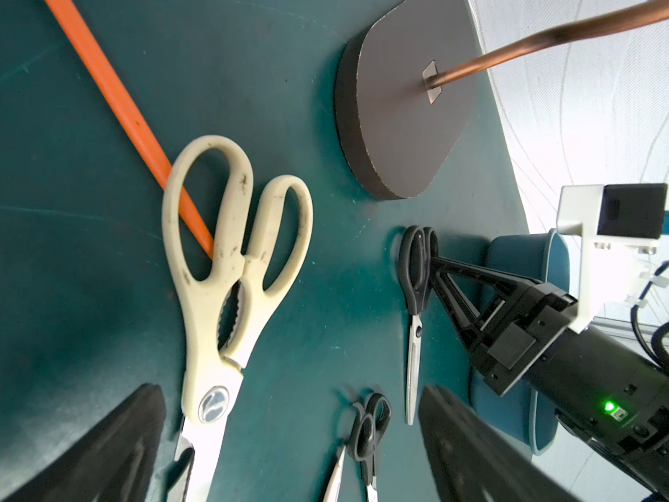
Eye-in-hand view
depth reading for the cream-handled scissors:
12.4 cm
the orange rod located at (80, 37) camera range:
9.6 cm
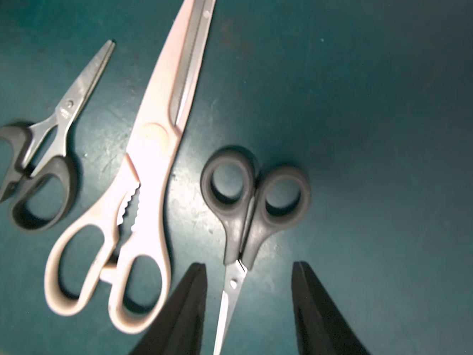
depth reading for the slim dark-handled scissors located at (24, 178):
14.1 cm
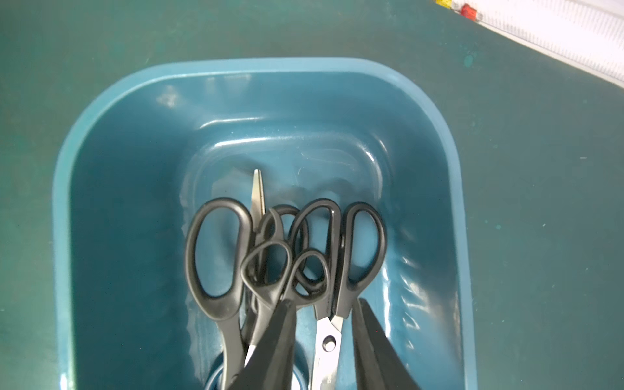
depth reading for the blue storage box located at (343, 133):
15.6 cm
